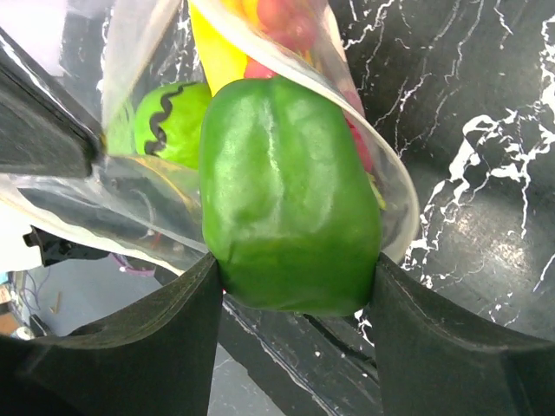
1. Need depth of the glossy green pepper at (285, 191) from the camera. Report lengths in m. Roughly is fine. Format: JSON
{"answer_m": 0.12}
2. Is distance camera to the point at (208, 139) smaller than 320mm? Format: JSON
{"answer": true}
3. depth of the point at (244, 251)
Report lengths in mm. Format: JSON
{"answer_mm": 128}
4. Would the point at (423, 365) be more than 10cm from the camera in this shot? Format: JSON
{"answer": false}
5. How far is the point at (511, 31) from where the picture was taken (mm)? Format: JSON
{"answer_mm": 239}
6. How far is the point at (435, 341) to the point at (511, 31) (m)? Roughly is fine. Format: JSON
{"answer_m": 0.25}
